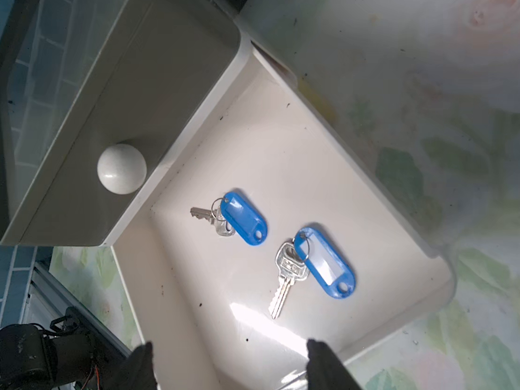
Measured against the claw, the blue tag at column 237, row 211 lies right.
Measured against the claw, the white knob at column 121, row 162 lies left.
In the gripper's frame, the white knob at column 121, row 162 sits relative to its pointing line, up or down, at 10 mm up.
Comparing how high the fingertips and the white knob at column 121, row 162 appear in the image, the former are lower.
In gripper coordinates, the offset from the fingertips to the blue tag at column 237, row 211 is 11 mm right, 50 mm down and 153 mm forward.
